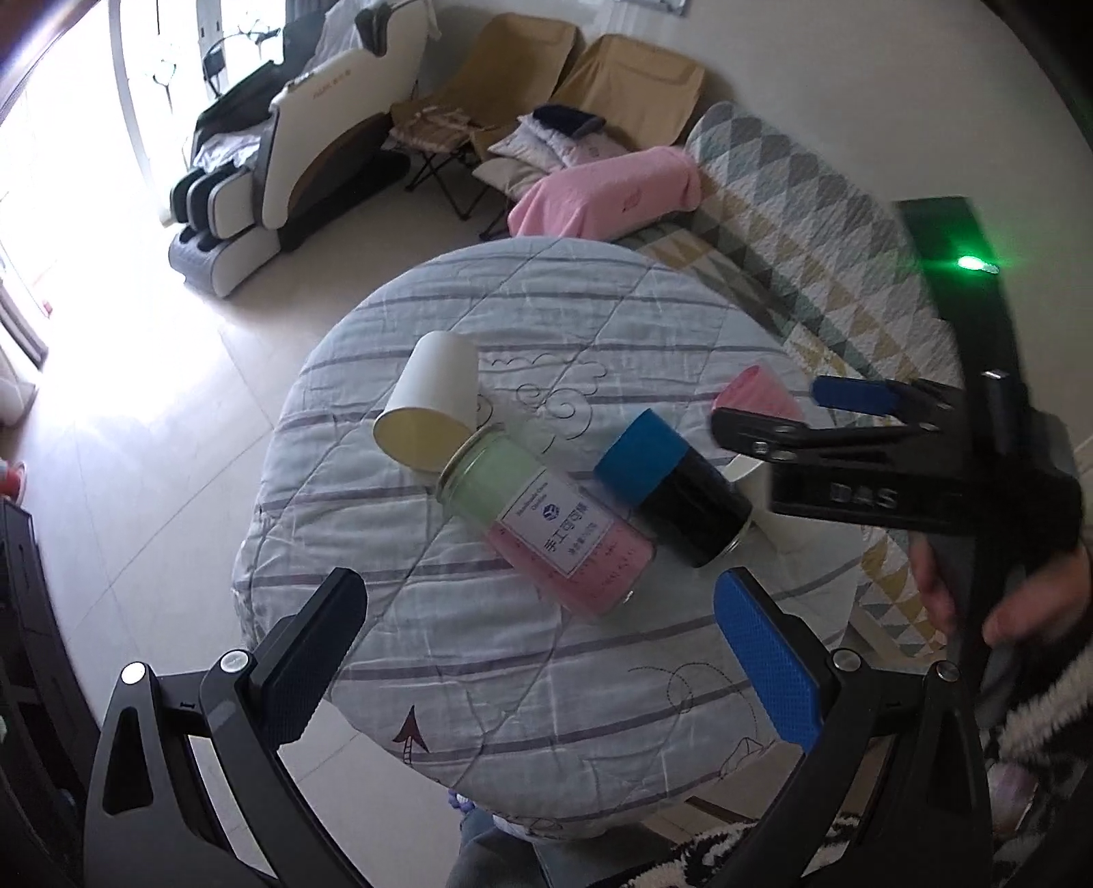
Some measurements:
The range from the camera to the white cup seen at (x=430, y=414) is 25.7 cm.
